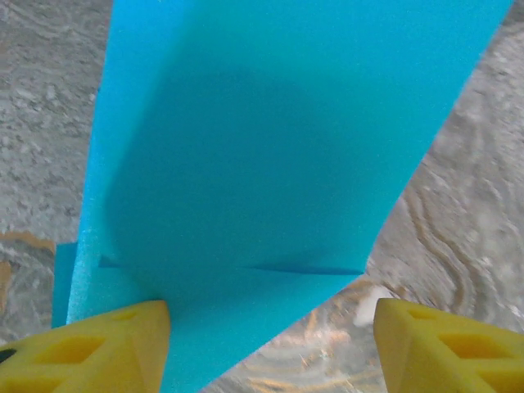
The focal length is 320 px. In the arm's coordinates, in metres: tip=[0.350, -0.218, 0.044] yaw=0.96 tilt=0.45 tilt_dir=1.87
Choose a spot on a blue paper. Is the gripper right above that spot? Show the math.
Blue paper: at (262, 164)
Where the gripper would land: (261, 303)
Offset right in the image: about -0.003 m
Offset up in the image: about 0.044 m
Image right, in the arm's axes = (cos(yaw), sin(yaw)) = (cos(0.96), sin(0.96)) = (0.574, 0.819)
Image up, in the arm's axes = (-sin(yaw), cos(yaw)) = (-0.819, 0.574)
Move = offset right * image right + offset up * image up = -0.003 * (0.574, 0.819) + 0.044 * (-0.819, 0.574) = (-0.038, 0.023) m
Target = tip + move = (0.350, -0.218) + (-0.038, 0.023) = (0.312, -0.195) m
Distance to move = sqrt((-0.038)^2 + 0.023^2) = 0.044 m
Lined up (within 0.02 m)? 0.044 >= 0.02, so no
